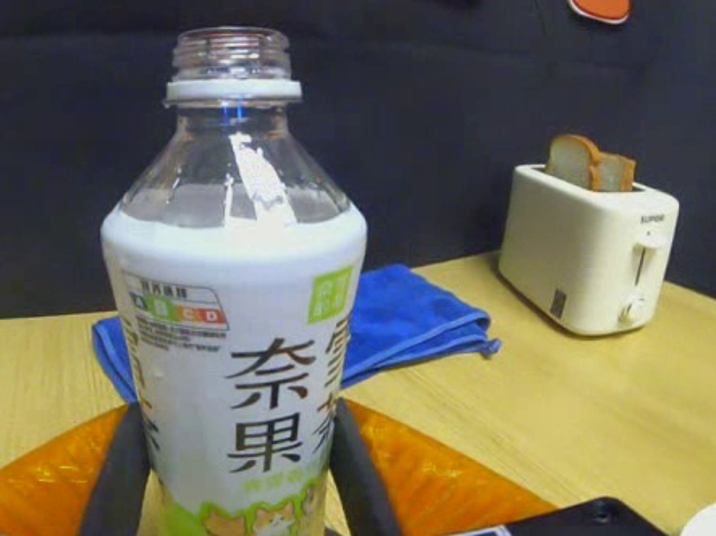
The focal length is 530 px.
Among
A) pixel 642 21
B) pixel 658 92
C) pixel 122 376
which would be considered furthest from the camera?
pixel 658 92

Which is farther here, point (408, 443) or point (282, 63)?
point (408, 443)

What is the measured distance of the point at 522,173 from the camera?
0.647 metres

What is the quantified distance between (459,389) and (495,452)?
0.307 feet

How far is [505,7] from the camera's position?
56.3 cm

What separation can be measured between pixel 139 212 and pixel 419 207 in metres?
0.598

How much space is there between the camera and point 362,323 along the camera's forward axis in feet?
1.668

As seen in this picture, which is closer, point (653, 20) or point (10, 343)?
point (10, 343)

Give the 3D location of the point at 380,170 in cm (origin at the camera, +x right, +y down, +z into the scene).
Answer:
(2.9, -13.1, 61.1)

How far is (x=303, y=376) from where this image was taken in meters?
0.110

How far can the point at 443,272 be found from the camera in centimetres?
72.1

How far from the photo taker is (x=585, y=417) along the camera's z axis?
0.422 m

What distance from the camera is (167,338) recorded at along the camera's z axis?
97mm

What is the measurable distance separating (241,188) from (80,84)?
1.344ft

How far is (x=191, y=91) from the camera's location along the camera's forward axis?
0.094 metres

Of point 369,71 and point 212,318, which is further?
point 369,71

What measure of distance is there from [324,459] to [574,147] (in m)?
0.603

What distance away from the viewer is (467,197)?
70.4cm

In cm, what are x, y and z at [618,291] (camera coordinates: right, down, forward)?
(30.0, 4.1, 54.0)

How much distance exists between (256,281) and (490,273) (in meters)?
0.668

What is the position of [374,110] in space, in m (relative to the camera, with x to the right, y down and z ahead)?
(0.023, -0.199, 0.560)

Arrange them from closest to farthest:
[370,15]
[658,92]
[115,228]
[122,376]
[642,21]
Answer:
1. [115,228]
2. [122,376]
3. [370,15]
4. [642,21]
5. [658,92]

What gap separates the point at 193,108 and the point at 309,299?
50 mm
